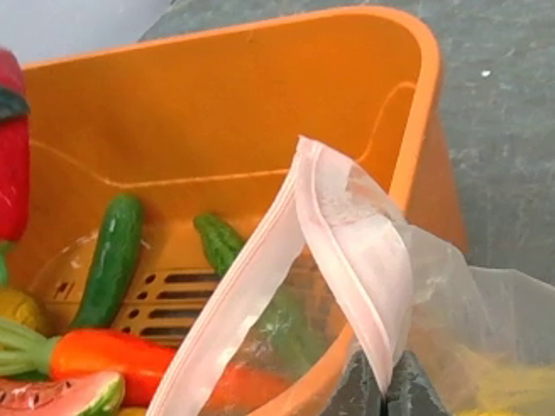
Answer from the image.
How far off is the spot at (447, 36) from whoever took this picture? ~67.2 cm
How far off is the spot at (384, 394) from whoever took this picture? ~11.6 cm
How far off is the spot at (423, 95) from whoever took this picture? ~33.5 cm
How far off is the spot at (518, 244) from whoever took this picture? ~46.8 cm
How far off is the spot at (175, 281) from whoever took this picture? ~55.4 cm
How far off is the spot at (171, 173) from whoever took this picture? ~56.2 cm
